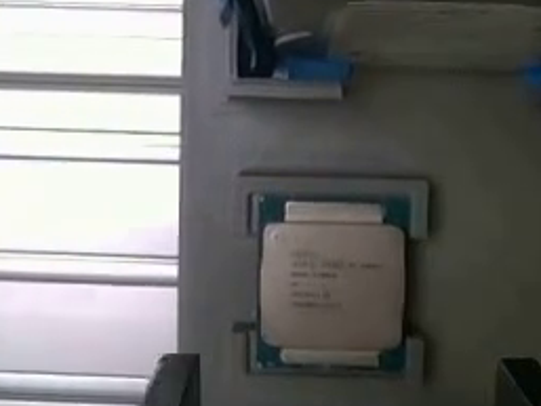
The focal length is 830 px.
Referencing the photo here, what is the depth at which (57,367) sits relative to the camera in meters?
0.274

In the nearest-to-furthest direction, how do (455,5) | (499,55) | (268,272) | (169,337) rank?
(455,5), (499,55), (268,272), (169,337)

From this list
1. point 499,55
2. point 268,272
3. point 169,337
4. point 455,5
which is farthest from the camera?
point 169,337

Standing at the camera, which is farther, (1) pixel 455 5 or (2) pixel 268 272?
(2) pixel 268 272

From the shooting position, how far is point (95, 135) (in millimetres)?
265

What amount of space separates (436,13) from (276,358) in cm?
14.0

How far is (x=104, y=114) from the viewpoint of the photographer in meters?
0.264

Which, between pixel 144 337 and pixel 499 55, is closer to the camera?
pixel 499 55

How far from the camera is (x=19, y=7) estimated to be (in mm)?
261

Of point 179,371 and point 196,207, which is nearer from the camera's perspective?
point 179,371

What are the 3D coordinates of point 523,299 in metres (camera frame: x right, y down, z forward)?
(0.078, 0.030, 0.259)

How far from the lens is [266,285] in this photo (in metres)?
0.248

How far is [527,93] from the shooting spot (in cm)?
25.1

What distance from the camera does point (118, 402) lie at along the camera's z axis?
27.4 centimetres

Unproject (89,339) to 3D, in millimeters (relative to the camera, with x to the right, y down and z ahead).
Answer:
(-59, 44, 273)

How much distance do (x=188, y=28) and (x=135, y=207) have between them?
59 mm

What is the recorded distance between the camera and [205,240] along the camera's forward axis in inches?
10.24

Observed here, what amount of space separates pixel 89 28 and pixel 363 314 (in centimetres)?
12.3

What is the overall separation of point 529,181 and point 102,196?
0.440 ft

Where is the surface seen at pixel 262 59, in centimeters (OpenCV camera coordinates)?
(-0.2, -4.0, 23.2)

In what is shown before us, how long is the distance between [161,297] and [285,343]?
4.6cm

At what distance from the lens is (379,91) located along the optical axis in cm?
25.2

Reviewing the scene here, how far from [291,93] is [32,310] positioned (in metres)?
0.117
